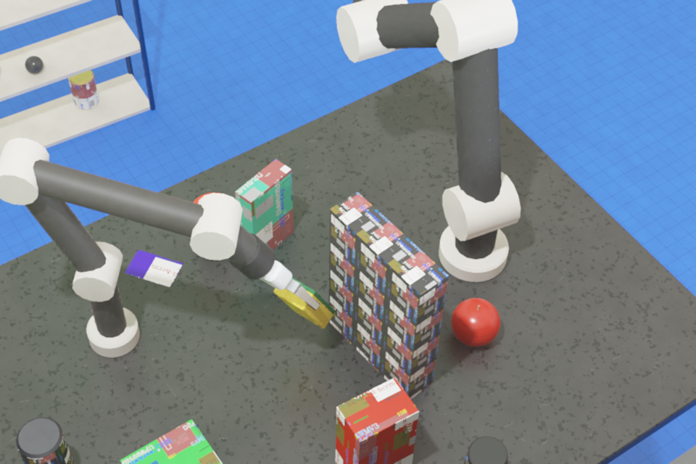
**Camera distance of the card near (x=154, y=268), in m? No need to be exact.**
2.0 meters

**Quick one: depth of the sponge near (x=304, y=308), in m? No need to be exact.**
1.7 meters

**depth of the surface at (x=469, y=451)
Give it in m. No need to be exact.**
1.6 meters

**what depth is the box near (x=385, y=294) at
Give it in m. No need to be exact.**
1.7 meters

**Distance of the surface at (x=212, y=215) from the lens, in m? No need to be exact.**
1.5 meters

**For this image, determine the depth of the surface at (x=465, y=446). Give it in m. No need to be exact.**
1.8 meters

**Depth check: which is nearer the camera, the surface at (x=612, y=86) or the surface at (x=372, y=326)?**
The surface at (x=372, y=326)

